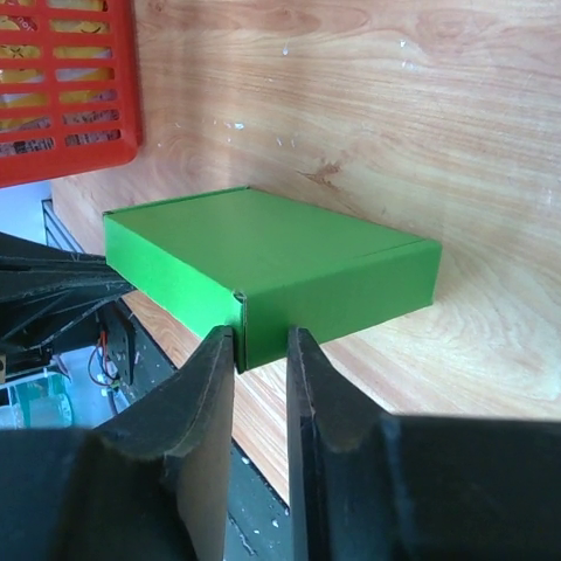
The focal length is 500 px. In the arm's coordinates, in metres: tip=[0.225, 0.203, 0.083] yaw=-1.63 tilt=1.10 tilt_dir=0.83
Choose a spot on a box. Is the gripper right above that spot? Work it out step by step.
Box: at (251, 262)
Spot straight below the gripper: (413, 293)
Gap right in the picture ≈ -0.016 m
Gap up in the picture ≈ 0.017 m
Picture right, in the arm's axes = (cos(yaw), sin(yaw)) = (cos(-1.63), sin(-1.63)) = (-0.059, -0.998)
Picture up, in the arm's axes = (-sin(yaw), cos(yaw)) = (0.998, -0.059)
Move = gap right × picture right + gap up × picture up = -0.016 × (-0.059, -0.998) + 0.017 × (0.998, -0.059) = (0.018, 0.015) m
New position = tip + move = (0.225, 0.203) + (0.018, 0.015) = (0.243, 0.218) m
Length of the move = √(0.018² + 0.015²) = 0.023 m
Lined up (within 0.02 m)? 0.023 ≥ 0.02, so no
